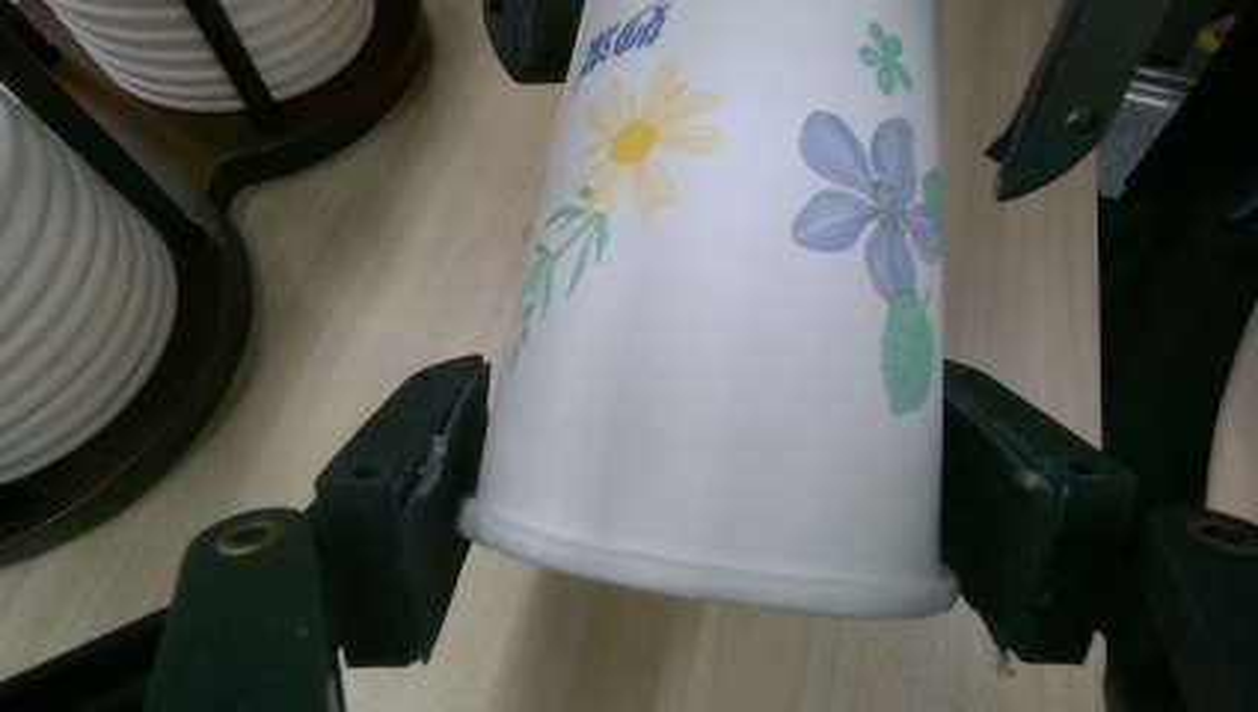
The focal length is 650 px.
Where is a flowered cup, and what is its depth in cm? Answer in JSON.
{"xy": [728, 298], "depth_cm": 5.8}
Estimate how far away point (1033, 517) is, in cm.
6.4
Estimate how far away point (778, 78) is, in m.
0.062
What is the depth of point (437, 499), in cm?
7.0
